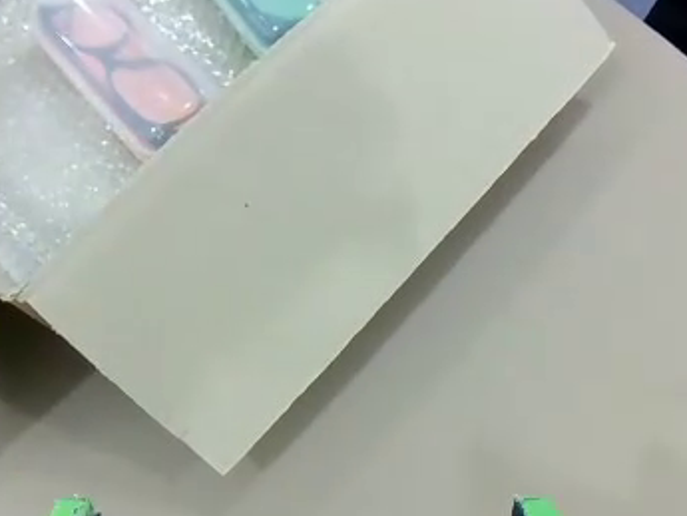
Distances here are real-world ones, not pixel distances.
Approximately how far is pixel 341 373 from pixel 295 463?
54 millimetres

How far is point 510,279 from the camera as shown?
1.312ft

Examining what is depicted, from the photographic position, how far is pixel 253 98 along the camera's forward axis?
1.085 feet

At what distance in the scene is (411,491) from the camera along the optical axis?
362 millimetres

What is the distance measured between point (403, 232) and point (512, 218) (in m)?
0.087

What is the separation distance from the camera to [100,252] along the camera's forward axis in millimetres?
307

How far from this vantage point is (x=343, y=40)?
1.131ft

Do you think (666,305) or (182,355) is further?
(666,305)

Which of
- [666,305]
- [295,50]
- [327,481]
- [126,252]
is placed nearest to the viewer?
[126,252]

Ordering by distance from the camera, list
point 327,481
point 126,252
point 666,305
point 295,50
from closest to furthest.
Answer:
point 126,252
point 295,50
point 327,481
point 666,305

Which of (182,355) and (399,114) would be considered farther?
(399,114)

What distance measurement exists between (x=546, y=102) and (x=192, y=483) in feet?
0.944

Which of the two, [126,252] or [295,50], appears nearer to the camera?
[126,252]

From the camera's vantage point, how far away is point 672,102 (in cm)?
44.2

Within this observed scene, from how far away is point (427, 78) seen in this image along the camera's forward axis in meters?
0.362

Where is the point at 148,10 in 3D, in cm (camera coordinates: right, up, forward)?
(-13.1, 16.8, 45.4)

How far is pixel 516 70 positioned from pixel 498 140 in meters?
0.043

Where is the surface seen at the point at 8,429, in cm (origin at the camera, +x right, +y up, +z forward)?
(-19.3, -9.4, 37.3)

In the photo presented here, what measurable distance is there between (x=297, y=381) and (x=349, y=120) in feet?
0.424

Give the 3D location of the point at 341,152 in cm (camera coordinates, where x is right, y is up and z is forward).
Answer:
(-0.1, 5.1, 34.6)

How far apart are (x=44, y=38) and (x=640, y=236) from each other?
406 millimetres

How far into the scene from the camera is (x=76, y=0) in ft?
1.504

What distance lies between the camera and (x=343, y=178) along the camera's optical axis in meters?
0.347
